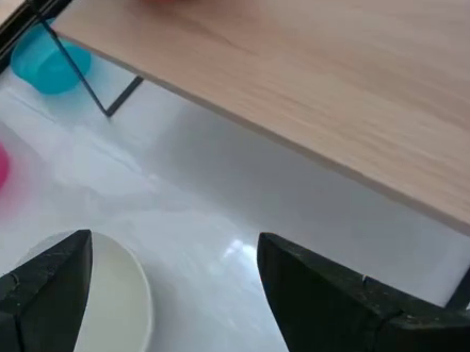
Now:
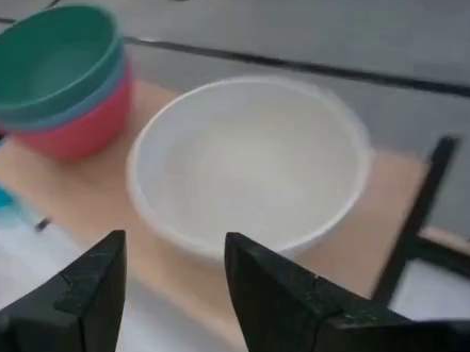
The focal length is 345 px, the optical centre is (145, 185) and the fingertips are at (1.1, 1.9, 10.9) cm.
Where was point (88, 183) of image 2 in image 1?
[191, 29]
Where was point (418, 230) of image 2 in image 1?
out of view
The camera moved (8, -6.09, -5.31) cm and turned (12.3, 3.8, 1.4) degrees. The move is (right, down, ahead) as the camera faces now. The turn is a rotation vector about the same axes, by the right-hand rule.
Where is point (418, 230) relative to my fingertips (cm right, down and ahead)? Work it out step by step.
Match in image 1: out of view, so can't triangulate
Estimated depth ~ 21.0 cm
Right of the camera ~ 16.9 cm
Down from the camera ~ 2.8 cm
From the fingertips = (right, down, depth) - fingertips = (16.9, 2.8, 21.0) - (1.1, 1.9, 10.9) = (15.8, 0.9, 10.1) cm
Between the fingers? no
